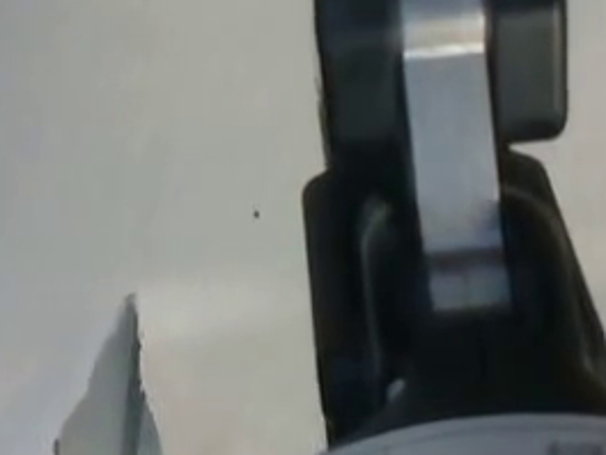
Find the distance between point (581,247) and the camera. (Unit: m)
Seen from the camera, point (581,247) lies at a depth of 0.648 m.
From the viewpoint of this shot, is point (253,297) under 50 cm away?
No.
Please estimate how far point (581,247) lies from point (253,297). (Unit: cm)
Going straight from point (581,247) to point (253,297) covers 15.1 cm.
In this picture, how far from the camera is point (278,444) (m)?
Measured from the camera, point (278,444) is 0.720 m away.
